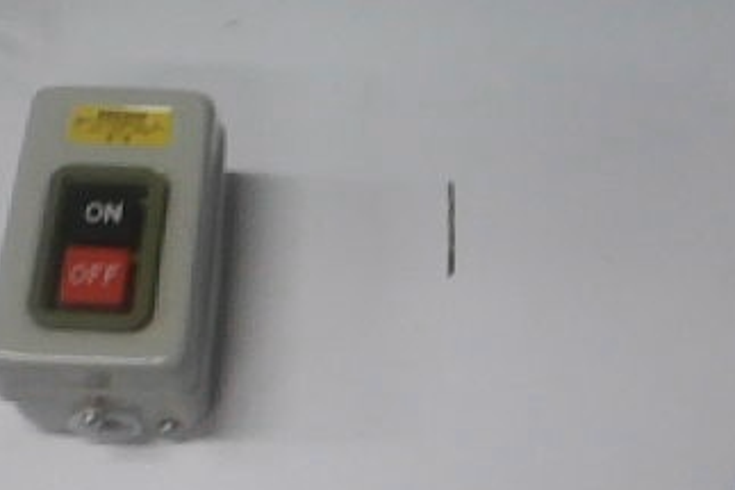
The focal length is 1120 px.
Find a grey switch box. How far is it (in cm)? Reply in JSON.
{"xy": [105, 297], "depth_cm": 30.3}
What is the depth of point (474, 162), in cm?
39.1
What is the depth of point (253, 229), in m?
0.377
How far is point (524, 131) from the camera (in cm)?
39.9
